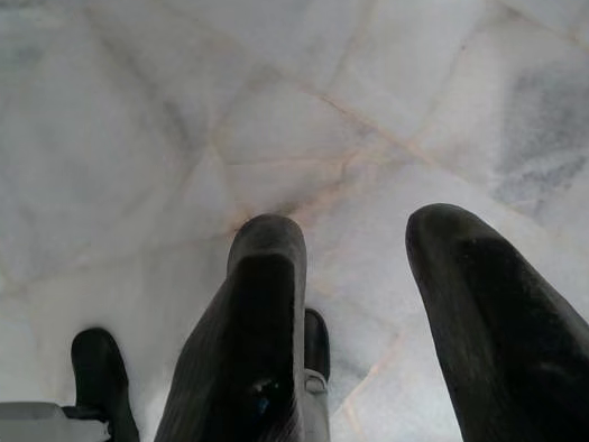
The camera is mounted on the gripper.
[request] Pixel (450, 65): more than 30 centimeters from the lens or not?
[reply] Yes
[request] how much farther is pixel (382, 70) compared to pixel (244, 240)
In cm, please.
[reply] 56.6
[request] What's the camera's distance to pixel (158, 56) in cm?
[reply] 68.0
